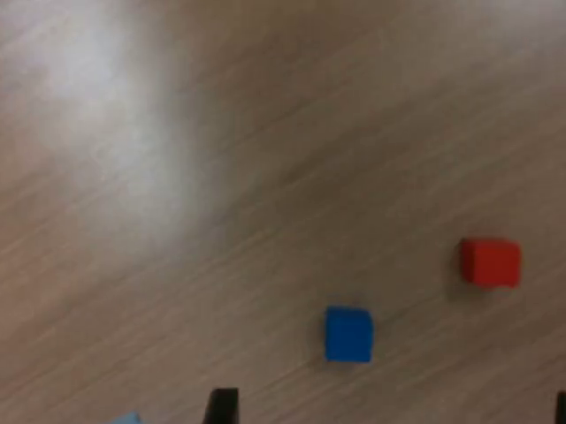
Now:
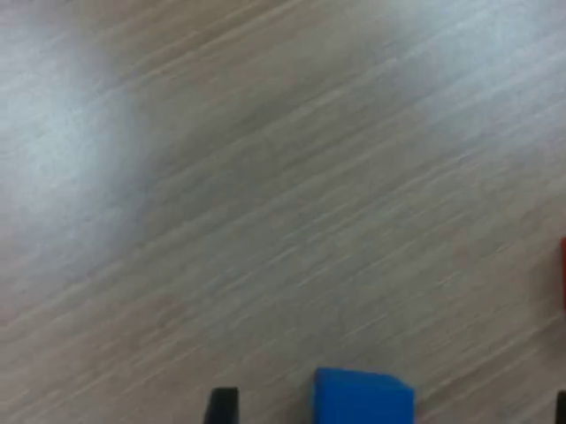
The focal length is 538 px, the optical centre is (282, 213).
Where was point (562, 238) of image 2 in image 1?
[462, 239]
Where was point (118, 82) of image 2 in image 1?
[215, 155]
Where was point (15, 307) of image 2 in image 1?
[171, 279]
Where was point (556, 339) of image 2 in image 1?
[454, 292]
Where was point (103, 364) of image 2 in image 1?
[218, 307]
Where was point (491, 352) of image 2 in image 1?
[419, 299]
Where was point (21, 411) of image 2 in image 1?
[179, 330]
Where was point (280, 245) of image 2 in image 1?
[307, 245]
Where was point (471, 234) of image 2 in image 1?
[412, 237]
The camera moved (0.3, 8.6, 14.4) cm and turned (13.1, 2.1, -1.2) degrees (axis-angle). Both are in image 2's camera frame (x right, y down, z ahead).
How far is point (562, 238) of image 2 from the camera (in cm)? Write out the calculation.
Match in image 1: (462, 239)
Lens distortion: small
Without the rotation = (462, 239) rotated by (-13.1, -2.1, 1.2) degrees = (445, 369)
Parallax in y = 369 − 238 = 131 px
Pixels from centre = 369 − 213 = 156 px
Depth = (focal length × move down − pixels from centre × move ahead) ÷ parallax = (538 × 8.6 − 156 × 14.4) ÷ 131 = (4626.8 − 2246.4) ÷ 131 = 2380.4 ÷ 131 = 18.2 cm
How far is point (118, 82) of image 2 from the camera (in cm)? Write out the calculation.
Match in image 1: (215, 155)
Lens distortion: small
Without the rotation = (215, 155) rotated by (-13.1, -2.1, 1.2) degrees = (195, 277)
Parallax in y = 277 − 82 = 195 px
Pixels from centre = 277 − 213 = 64 px
Depth = (focal length × move down − pixels from centre × move ahead) ÷ parallax = (538 × 8.6 − 64 × 14.4) ÷ 195 = (4626.8 − 921.6) ÷ 195 = 3705.2 ÷ 195 = 19.0 cm
